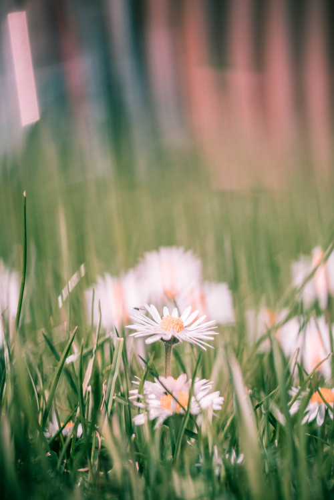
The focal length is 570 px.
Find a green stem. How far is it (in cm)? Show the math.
Location: (25, 261)
Edges: (17, 329), (25, 191)
Span in pixels = sqrt((25 - 17)**2 + (329 - 191)**2) = 138 px
Actual span ~ 3.7 cm
Distance from the camera = focal length * actual span / span in pixels = 570 * 3.7 / 138 = 15.3 cm
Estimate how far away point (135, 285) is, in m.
0.226
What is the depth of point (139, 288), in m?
0.227
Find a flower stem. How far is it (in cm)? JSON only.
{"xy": [168, 357], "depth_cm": 14.9}
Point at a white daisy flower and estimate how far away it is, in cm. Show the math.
Location: (169, 397)
Edges: (134, 403), (219, 393)
Span in pixels = sqrt((219 - 134)**2 + (403 - 393)**2) = 86 px
Actual span ~ 2.2 cm
Distance from the camera = focal length * actual span / span in pixels = 570 * 2.2 / 86 = 14.6 cm
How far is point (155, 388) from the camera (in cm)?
14.9
